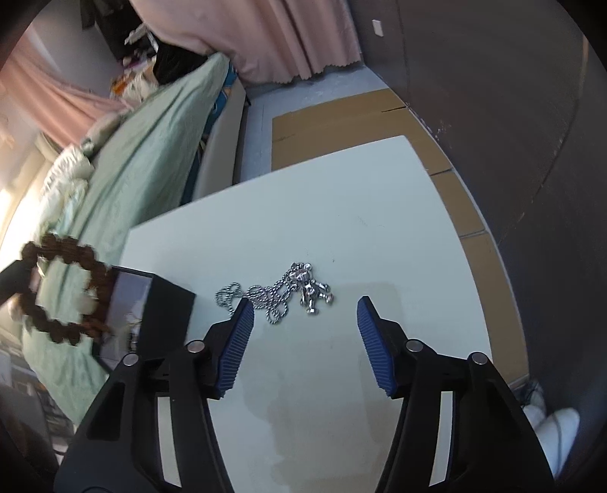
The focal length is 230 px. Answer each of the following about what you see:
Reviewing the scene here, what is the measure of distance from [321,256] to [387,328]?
111 mm

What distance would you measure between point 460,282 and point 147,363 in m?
0.192

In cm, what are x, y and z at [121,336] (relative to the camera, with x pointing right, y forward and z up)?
(-22.3, 20.2, -11.4)

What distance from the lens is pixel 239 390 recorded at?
161mm

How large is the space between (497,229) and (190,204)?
75.4cm

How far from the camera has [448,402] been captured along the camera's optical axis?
4.28 inches

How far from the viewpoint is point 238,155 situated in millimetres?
1052

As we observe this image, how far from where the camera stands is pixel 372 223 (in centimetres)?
19.3

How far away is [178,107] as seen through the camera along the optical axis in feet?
1.994

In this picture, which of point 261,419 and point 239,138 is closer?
point 261,419

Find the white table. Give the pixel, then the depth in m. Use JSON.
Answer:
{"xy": [341, 212], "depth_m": 0.208}

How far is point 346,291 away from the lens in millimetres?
175

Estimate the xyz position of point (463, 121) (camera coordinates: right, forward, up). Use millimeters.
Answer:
(487, 516, 373)

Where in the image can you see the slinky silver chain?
(280, 290)

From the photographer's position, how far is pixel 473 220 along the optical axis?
1.907 ft

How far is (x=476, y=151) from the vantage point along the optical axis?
1.670 feet

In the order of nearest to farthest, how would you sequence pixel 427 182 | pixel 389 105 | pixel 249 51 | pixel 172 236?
1. pixel 427 182
2. pixel 172 236
3. pixel 389 105
4. pixel 249 51

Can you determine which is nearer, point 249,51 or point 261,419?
point 261,419

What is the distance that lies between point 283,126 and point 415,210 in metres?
1.114
